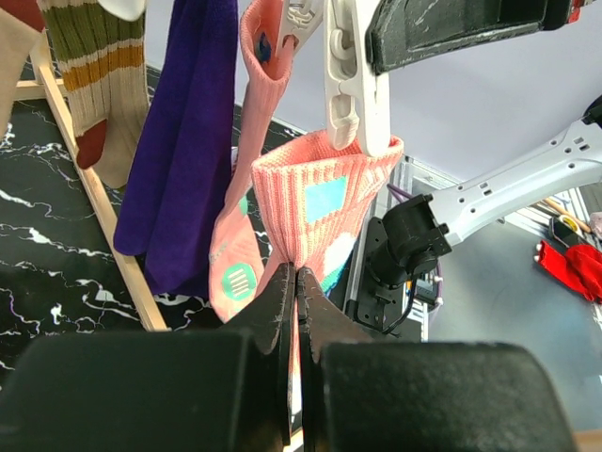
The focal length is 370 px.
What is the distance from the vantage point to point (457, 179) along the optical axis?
0.787m

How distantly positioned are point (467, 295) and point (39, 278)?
24.13 inches

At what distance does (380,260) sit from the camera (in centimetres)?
53.8

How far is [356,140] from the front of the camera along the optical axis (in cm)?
14.9

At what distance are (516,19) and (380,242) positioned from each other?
470 mm

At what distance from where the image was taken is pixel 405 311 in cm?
51.2

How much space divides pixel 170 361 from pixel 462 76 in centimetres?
71.7

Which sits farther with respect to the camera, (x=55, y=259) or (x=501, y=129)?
(x=501, y=129)

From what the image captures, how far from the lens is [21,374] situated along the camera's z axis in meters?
0.031

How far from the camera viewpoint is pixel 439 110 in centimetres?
68.4

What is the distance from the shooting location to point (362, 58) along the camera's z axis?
4.52 inches

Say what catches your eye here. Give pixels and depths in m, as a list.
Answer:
- white clip [356, 85]: 0.120 m
- pink sock [320, 201]: 0.142 m

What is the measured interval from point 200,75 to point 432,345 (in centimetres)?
22.8

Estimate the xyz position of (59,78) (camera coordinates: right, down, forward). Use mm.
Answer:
(-364, -226, 544)

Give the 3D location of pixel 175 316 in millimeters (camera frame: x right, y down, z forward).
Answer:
(-151, 104, 435)

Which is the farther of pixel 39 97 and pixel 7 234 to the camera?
pixel 39 97

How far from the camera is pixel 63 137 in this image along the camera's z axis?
0.519 metres

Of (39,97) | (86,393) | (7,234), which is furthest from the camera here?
(39,97)
